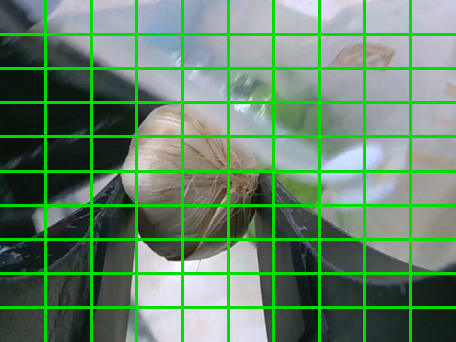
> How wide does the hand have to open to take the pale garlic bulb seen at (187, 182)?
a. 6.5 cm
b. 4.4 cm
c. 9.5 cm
b. 4.4 cm
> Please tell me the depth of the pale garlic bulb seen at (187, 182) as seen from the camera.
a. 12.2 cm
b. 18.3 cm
a. 12.2 cm
